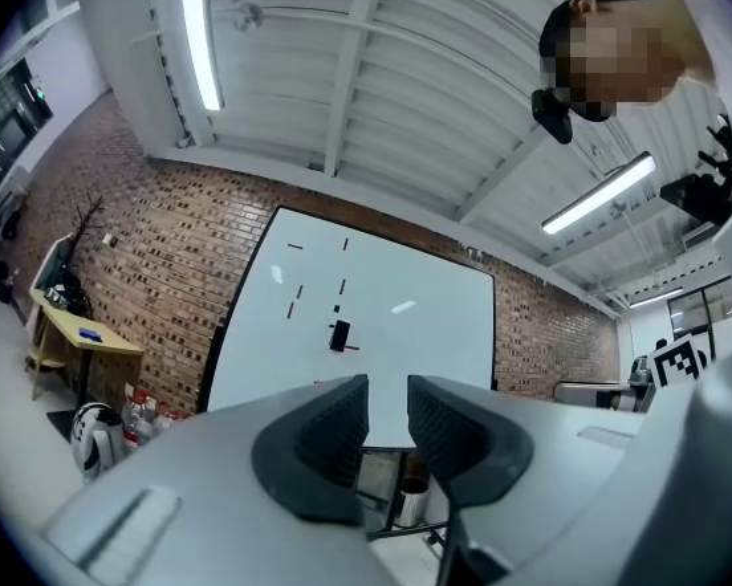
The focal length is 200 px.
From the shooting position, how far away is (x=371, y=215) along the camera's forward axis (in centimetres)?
178.7

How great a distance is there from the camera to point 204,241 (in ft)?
4.550

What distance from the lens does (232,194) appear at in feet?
5.050

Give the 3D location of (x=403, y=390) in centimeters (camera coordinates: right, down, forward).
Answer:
(14.4, 39.0, 74.6)

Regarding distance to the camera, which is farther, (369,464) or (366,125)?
(366,125)

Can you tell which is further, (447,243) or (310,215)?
(447,243)

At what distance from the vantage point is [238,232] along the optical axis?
1472mm

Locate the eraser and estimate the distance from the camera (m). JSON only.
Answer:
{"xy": [340, 336], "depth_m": 0.754}

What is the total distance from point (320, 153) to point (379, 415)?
2260 mm

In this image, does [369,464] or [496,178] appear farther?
[496,178]

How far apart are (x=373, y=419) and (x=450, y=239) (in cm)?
183.0

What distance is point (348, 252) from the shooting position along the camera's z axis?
33.60 inches

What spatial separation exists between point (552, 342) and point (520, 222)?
160.9 centimetres

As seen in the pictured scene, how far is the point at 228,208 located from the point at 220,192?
0.743 feet

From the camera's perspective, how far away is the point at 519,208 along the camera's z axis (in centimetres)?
175.7

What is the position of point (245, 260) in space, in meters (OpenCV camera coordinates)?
(-0.933, -0.242, 1.439)

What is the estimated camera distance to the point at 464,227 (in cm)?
203.4

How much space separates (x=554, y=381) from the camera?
5.796 ft
